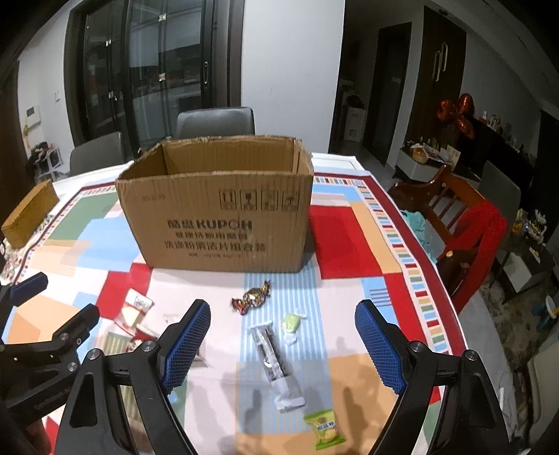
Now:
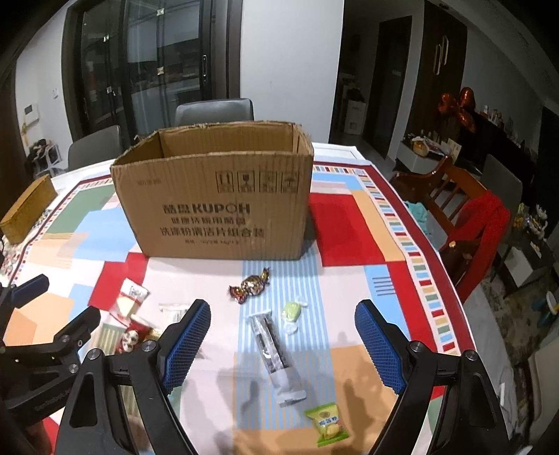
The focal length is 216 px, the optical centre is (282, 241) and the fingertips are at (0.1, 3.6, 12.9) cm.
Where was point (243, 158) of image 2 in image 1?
[245, 177]
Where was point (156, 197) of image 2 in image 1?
[160, 212]
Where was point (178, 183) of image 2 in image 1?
[182, 200]
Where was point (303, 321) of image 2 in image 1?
[302, 332]
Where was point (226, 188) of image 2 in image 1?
[229, 205]
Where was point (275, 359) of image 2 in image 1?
[275, 368]
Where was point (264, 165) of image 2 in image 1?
[266, 184]
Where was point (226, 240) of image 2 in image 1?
[228, 254]
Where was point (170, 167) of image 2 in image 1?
[174, 184]
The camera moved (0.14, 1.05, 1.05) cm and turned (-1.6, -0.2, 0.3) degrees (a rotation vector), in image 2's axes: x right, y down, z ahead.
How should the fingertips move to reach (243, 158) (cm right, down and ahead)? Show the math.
In image 1: (245, 177)
Lens distortion: too large to triangulate
Depth ≈ 18.5 cm
Right of the camera ≈ -3.6 cm
Down from the camera ≈ -7.6 cm
Offset = (right, down, depth) − fingertips = (-3.6, -7.6, 18.5) − (0.1, 3.6, 12.9) = (-3.7, -11.2, 5.6) cm
Is that point where the fingertips would close? no
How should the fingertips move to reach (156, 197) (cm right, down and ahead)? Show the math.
In image 1: (160, 212)
Lens distortion: too large to triangulate
Depth ≈ 20.8 cm
Right of the camera ≈ -14.1 cm
Down from the camera ≈ -4.8 cm
Offset = (right, down, depth) − fingertips = (-14.1, -4.8, 20.8) − (0.1, 3.6, 12.9) = (-14.2, -8.4, 7.9) cm
Is that point where the fingertips would close? no
